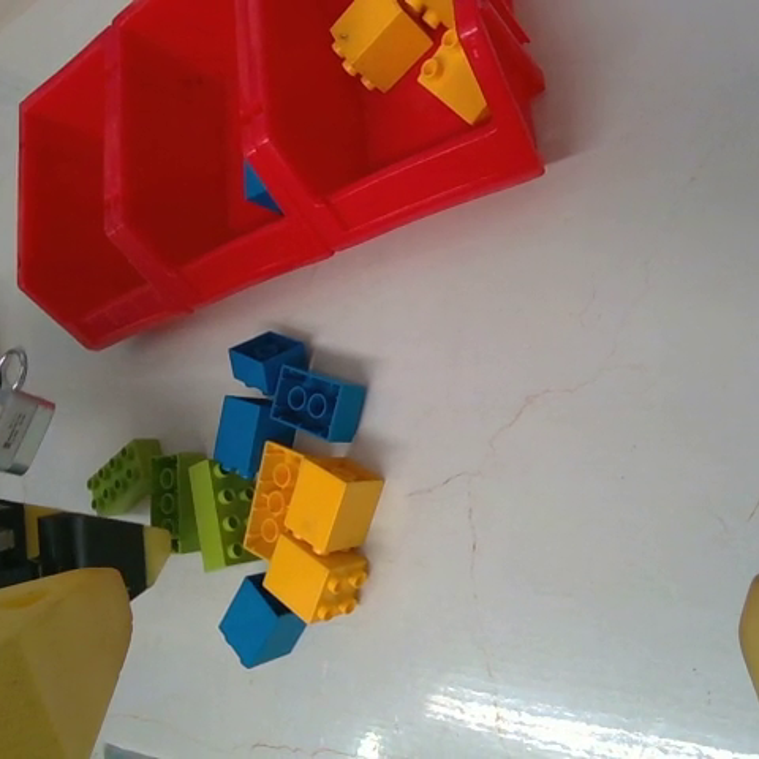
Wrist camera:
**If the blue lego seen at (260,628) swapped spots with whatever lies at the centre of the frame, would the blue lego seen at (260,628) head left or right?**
Right

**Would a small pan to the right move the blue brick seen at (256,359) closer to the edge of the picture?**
Yes

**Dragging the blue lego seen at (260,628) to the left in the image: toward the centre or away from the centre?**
Away from the centre

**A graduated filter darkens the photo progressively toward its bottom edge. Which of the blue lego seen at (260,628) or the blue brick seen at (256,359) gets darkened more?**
The blue lego

